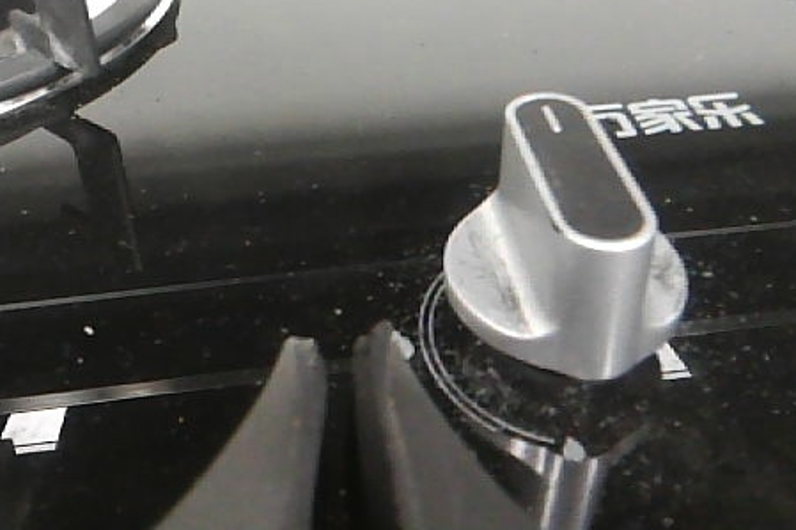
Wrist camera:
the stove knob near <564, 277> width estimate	3.9 cm
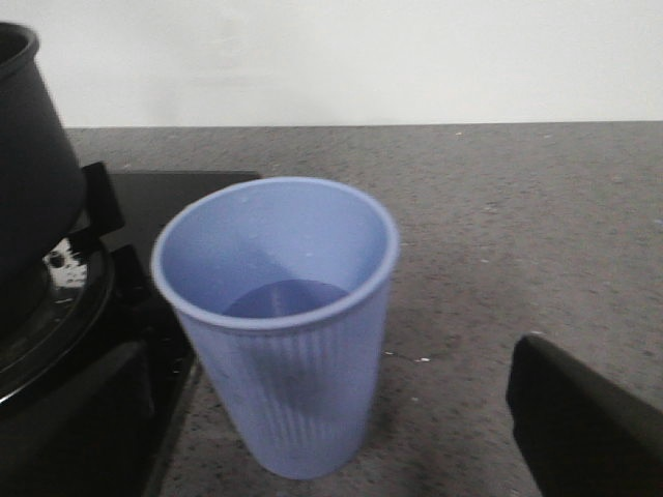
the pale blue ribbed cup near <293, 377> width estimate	7.4 cm
